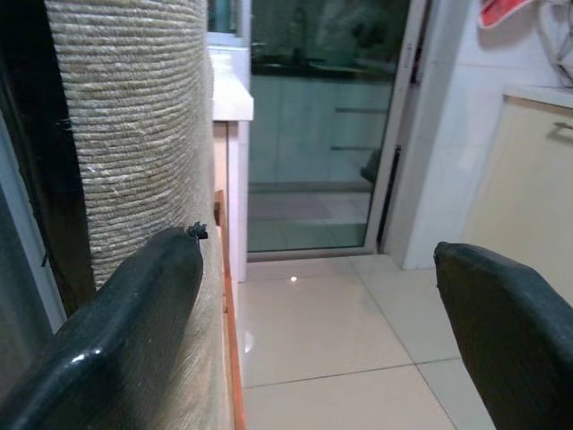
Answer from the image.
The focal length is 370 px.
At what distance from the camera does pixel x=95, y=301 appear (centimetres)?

6.5 cm

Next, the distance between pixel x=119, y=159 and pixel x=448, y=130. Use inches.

51.1 in

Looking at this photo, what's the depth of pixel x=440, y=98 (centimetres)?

118.5 cm

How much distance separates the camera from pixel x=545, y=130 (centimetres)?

109.1 cm

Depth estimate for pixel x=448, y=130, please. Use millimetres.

1215 mm

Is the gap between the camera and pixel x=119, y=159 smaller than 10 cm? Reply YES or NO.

YES

